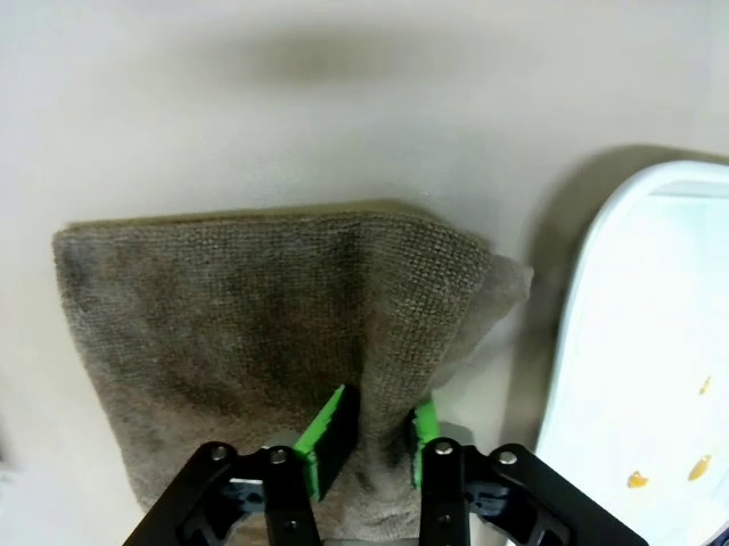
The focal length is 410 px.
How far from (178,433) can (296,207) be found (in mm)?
97

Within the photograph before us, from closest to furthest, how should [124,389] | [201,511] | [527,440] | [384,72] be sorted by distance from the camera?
[201,511], [384,72], [124,389], [527,440]

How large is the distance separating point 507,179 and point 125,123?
12.6cm

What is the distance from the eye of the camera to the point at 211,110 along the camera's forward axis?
113 millimetres

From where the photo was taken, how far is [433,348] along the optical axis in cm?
11.7

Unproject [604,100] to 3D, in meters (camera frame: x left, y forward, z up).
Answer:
(-0.087, 0.123, 0.065)

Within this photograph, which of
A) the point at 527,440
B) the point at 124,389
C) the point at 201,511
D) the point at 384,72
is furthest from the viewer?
the point at 527,440

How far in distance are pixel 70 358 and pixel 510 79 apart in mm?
195

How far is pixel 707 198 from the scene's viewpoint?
0.137 m

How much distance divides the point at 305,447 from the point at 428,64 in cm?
11.7

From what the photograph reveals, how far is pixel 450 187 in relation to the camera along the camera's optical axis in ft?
0.426

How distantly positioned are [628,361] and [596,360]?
2.2 centimetres

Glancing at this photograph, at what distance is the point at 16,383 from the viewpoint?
0.454ft

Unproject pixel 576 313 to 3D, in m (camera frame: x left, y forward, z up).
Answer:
(-0.068, 0.122, -0.010)

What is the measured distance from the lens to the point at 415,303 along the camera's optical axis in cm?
11.3

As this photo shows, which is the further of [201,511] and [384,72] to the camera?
[384,72]

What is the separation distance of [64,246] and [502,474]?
156 millimetres

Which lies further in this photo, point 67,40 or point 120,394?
point 120,394

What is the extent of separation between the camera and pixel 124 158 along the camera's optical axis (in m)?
0.114

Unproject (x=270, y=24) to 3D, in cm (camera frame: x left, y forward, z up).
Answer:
(2.8, 10.6, 7.7)

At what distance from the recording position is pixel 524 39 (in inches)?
4.47

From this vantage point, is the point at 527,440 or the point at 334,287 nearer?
the point at 334,287

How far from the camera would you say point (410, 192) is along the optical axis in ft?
0.423
